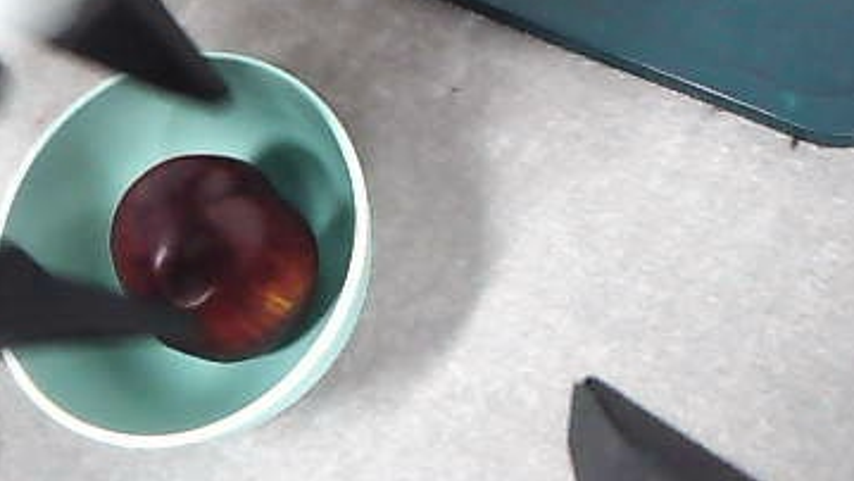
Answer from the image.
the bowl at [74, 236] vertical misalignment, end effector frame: 0.08 m down
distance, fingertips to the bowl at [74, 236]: 0.24 m
